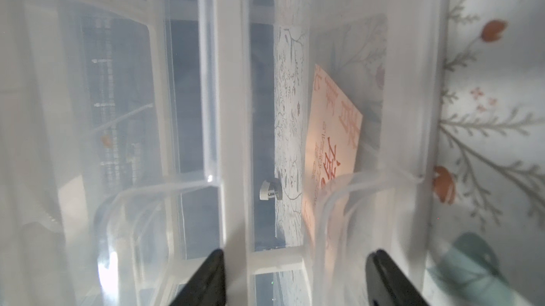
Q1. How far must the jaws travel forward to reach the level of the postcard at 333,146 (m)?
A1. 0.081 m

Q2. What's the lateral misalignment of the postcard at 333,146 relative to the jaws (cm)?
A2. Right by 2.0 cm

